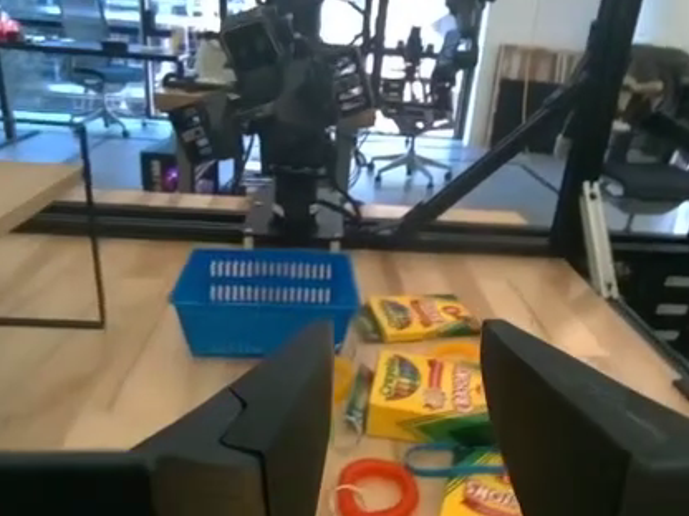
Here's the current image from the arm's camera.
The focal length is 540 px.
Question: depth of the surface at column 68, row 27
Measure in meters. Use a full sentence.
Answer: From the lens, the surface at column 68, row 27 is about 3.899 meters away.

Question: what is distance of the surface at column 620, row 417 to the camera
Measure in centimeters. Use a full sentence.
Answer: The distance from the camera to the surface at column 620, row 417 is 6.5 centimeters.

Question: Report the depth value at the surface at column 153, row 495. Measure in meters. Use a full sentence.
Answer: Looking through the camera, the surface at column 153, row 495 is about 0.036 meters away.

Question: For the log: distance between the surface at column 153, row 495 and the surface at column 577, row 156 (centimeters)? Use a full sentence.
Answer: Taking depth into account, the surface at column 153, row 495 and the surface at column 577, row 156 are 70.6 centimeters apart.

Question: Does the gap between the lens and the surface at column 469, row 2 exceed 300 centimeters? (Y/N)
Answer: N

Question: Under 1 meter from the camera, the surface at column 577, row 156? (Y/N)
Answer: Y

